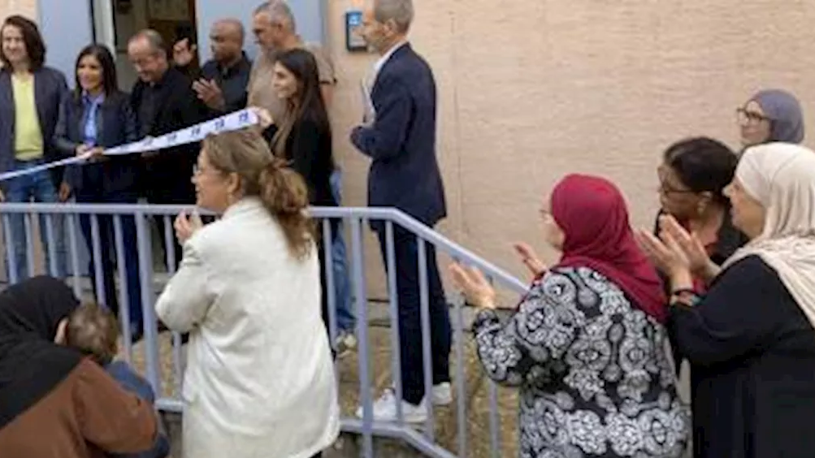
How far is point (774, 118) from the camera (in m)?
4.484
